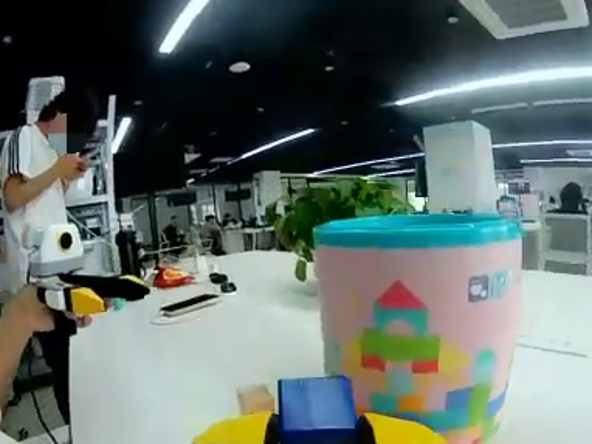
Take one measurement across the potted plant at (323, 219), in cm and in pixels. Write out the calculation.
Physical span ~ 29.0 cm
Edges: (283, 246), (380, 181)
Span in pixels = sqrt((380 - 283)**2 + (246 - 181)**2) = 117 px
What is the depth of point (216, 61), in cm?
291.2
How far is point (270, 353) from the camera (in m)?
0.516
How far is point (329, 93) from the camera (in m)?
4.007
